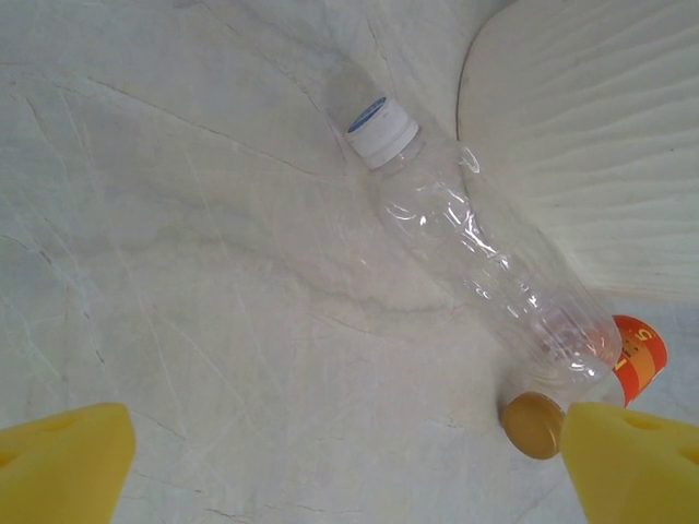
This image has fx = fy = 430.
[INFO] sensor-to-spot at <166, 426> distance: 6.5 inches
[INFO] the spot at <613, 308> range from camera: 16.9 inches
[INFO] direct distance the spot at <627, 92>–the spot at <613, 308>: 11.8 inches
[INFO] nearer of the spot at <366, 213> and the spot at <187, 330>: the spot at <187, 330>
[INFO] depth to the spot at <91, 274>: 6.0 inches
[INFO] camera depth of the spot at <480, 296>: 11.0 inches
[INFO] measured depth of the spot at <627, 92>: 7.7 inches
